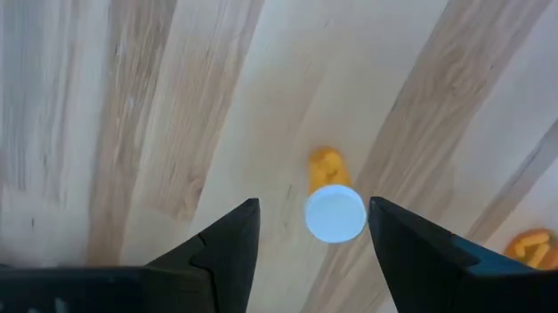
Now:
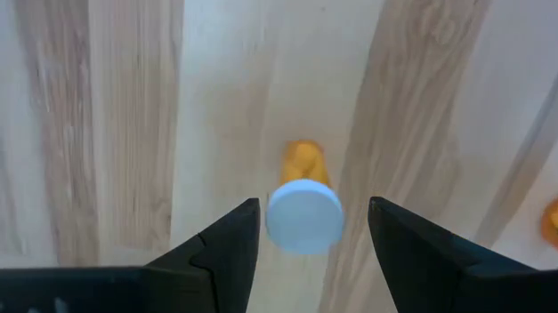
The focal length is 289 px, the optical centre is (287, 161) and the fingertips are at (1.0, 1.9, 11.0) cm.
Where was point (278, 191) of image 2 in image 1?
[319, 191]
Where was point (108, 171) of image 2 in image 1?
[155, 142]
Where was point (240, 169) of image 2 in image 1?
[271, 163]
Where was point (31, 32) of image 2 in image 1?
[119, 16]
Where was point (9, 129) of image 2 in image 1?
[77, 92]
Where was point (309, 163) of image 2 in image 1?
[334, 168]
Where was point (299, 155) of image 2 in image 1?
[326, 161]
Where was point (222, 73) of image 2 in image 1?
[277, 80]
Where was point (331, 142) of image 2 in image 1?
[352, 154]
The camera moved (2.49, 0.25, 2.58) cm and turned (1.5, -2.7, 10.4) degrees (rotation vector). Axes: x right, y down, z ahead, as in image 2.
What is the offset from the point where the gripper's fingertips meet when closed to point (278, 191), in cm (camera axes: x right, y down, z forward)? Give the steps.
Same point in image 1: (319, 191)
Lens distortion: small
With the camera's turn undone = (319, 191) rotated by (-1.5, 2.7, -10.4) degrees = (339, 191)
Parallax in x = 339 - 278 = 61 px
Pixels from centre = 339 - 287 = 52 px
Depth = (focal length * move right - pixels from centre * move ahead) / parallax = (289 * 2.49 - 52 * 2.58) / 61 = (719.61 - 134.16) / 61 = 585.45 / 61 = 9.6 cm
Right of the camera = (x - centre x) * depth / focal length = (278 - 287) * 9.6 / 289 = -0.3 cm
Down from the camera = (y - centre y) * depth / focal length = (191 - 161) * 9.6 / 289 = 1.0 cm
Offset = (right, down, depth) - fingertips = (-0.3, 1.0, 9.6) - (1.0, 1.9, 11.0) = (-1.3, -0.9, -1.4) cm
Between the fingers? maybe
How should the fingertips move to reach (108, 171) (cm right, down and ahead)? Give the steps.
Same point in image 1: (155, 142)
Lens distortion: small
With the camera's turn undone = (155, 142) rotated by (-1.5, 2.7, -10.4) degrees = (171, 172)
Parallax in x = 171 - 108 = 63 px
Pixels from centre = 171 - 287 = -116 px
Depth = (focal length * move right - pixels from centre * move ahead) / parallax = (289 * 2.49 - (-116) * 2.58) / 63 = (719.61 - (-299.28)) / 63 = 1018.89 / 63 = 16.2 cm
Right of the camera ~ -10.2 cm
Down from the camera ~ 0.6 cm
Offset = (right, down, depth) - fingertips = (-10.2, 0.6, 16.2) - (1.0, 1.9, 11.0) = (-11.2, -1.3, 5.2) cm
Between the fingers? no
